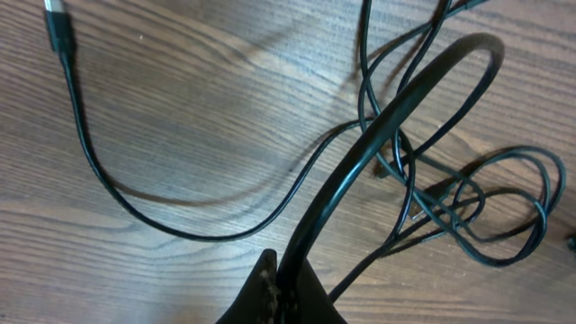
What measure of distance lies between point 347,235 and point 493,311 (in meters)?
0.226

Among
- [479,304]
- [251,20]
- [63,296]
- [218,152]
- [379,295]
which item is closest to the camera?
[251,20]

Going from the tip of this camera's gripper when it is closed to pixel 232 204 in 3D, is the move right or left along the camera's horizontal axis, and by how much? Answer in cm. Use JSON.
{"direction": "left", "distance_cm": 4.5}

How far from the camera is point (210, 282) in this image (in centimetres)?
26.6

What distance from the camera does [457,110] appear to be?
236 mm

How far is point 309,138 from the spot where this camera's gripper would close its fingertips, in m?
0.144

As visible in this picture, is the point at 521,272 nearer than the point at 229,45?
No

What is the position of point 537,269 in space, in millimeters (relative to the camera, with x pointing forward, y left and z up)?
(322, -277, -119)

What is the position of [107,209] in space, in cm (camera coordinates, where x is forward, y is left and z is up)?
(22.7, 14.2, -3.6)

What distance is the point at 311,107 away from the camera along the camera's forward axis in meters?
0.219

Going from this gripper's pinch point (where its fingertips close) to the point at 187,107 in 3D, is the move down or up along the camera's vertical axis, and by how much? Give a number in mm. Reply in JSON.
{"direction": "up", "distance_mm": 73}

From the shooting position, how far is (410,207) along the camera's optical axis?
0.867 feet

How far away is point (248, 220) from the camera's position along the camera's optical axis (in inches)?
9.76

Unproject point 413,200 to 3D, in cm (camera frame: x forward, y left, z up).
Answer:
(26.1, -11.2, -3.4)

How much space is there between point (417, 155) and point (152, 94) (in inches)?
8.29

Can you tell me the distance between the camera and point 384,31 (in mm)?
206

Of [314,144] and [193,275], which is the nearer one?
[314,144]

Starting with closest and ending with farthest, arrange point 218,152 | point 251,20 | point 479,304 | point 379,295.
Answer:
point 251,20 → point 218,152 → point 379,295 → point 479,304

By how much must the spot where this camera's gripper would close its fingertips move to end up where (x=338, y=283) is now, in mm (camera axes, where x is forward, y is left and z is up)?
(193, -50, -86)

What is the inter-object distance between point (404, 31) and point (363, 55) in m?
0.035

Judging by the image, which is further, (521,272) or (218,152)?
(521,272)

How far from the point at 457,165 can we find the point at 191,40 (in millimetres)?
237

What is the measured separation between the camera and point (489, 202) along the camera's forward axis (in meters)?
0.276

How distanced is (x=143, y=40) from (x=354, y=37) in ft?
0.463

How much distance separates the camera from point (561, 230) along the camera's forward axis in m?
0.304

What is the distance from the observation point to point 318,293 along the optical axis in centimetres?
6.5

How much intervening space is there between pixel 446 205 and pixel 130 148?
0.890 feet
